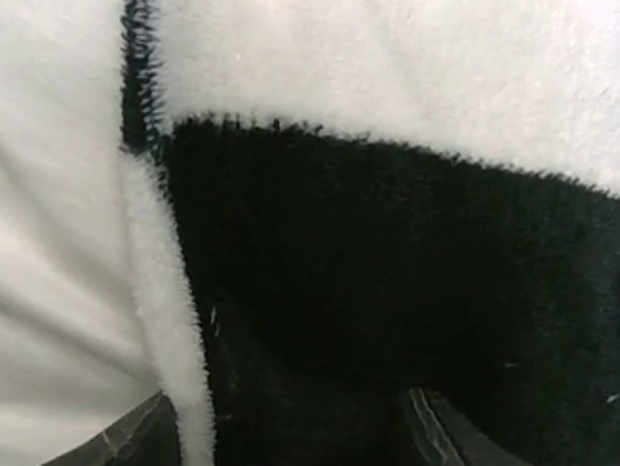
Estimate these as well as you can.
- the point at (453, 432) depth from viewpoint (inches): 4.5
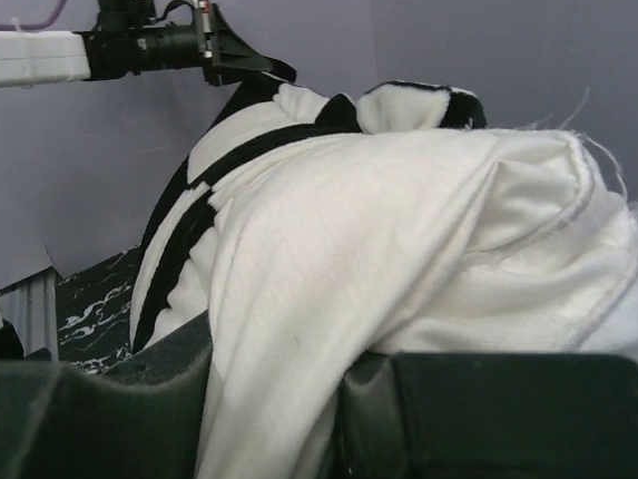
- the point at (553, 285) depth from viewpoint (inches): 4.2
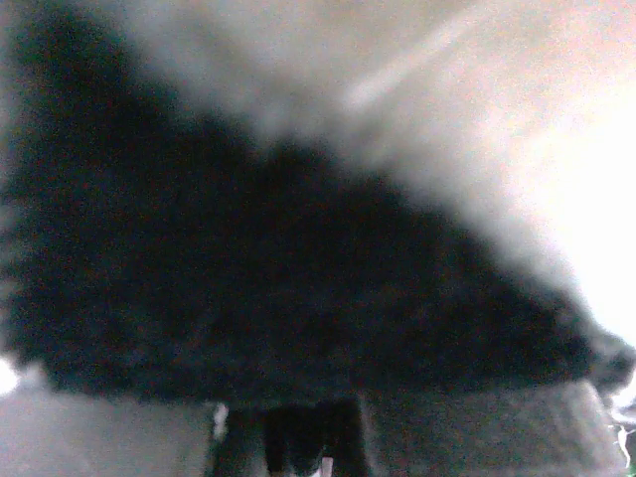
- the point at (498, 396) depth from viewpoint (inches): 1.3
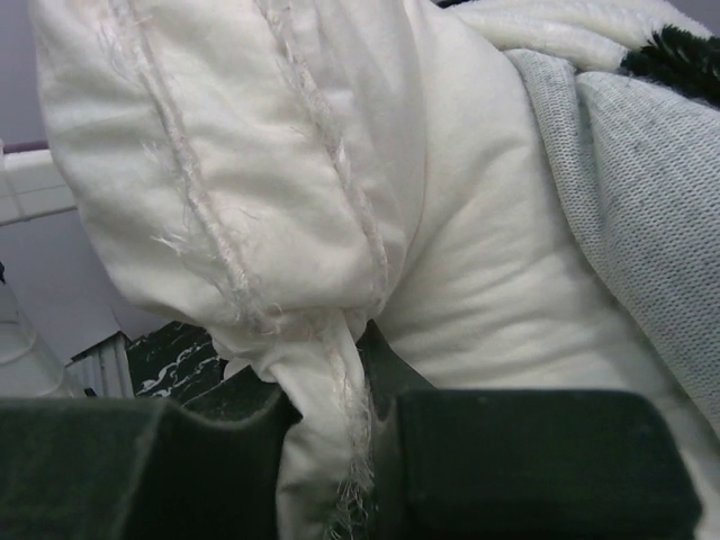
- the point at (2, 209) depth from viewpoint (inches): 14.7
